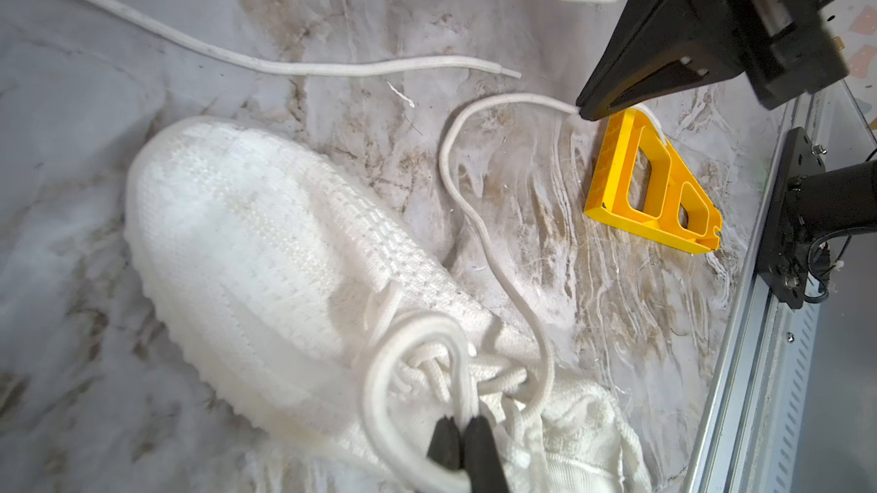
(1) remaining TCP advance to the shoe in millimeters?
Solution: 34 mm
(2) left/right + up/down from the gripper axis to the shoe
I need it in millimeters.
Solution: 59 mm to the left and 30 mm up
